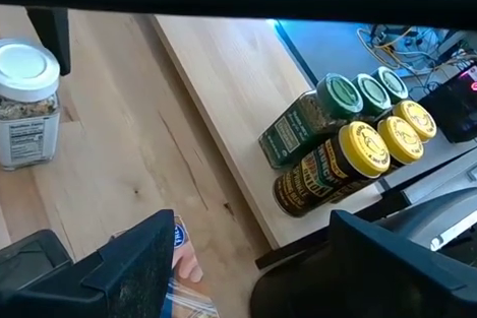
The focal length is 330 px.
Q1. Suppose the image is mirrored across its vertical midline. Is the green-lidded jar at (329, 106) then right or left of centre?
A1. Left

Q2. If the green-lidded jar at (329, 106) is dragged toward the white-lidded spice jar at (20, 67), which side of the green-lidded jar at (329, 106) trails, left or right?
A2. Right

